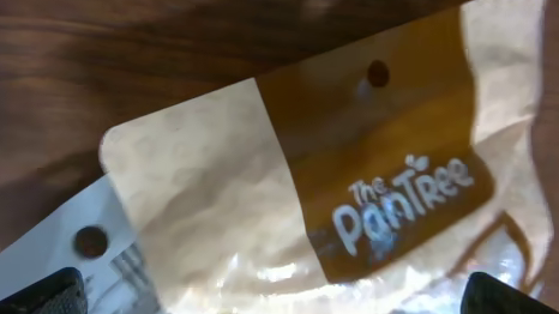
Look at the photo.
fingertip-to-packet at (319, 185) displacement:
1.4 centimetres to the right; 1.4 centimetres up; 2.7 centimetres forward
